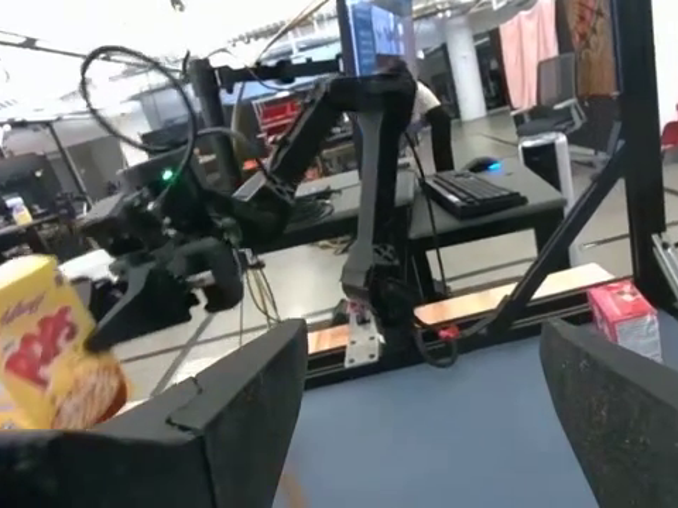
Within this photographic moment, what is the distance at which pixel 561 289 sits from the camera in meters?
0.681

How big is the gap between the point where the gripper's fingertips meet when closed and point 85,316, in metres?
0.310

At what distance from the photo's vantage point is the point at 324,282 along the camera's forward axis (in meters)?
3.268

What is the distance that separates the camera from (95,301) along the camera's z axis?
1.303ft

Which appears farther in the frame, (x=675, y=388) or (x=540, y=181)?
(x=540, y=181)

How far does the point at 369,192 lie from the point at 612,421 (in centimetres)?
53.8

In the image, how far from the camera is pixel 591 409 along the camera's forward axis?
80mm

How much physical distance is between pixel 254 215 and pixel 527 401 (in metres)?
0.369

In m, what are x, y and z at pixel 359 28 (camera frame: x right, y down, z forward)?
(0.038, -0.405, 0.824)

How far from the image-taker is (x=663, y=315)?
0.567m

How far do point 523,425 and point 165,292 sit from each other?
14.92 inches

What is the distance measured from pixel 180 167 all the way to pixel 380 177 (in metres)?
0.246

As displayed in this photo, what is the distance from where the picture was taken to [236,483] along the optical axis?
7.0 centimetres

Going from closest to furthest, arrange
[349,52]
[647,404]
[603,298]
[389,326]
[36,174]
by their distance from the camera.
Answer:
[647,404] < [603,298] < [389,326] < [349,52] < [36,174]

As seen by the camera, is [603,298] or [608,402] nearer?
[608,402]

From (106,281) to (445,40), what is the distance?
4069mm

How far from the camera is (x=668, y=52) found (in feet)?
10.582

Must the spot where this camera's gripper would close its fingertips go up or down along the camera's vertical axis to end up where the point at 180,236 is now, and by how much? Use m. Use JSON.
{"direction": "up", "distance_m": 0.037}

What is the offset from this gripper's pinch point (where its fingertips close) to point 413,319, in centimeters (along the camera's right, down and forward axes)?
(8.6, 7.4, 53.9)

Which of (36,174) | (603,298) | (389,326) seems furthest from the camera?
(36,174)

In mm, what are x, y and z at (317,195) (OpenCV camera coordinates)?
(-53, -150, 1184)

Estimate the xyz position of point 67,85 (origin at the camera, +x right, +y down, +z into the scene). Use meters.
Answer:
(-2.475, -1.547, 4.434)

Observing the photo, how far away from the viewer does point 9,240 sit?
391.2 centimetres

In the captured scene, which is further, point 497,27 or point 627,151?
point 497,27

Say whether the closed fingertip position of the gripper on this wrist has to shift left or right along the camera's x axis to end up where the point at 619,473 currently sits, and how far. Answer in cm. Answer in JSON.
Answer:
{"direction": "right", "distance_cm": 2.6}

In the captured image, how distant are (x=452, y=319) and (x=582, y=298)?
192 mm

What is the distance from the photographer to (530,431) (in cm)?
46.0
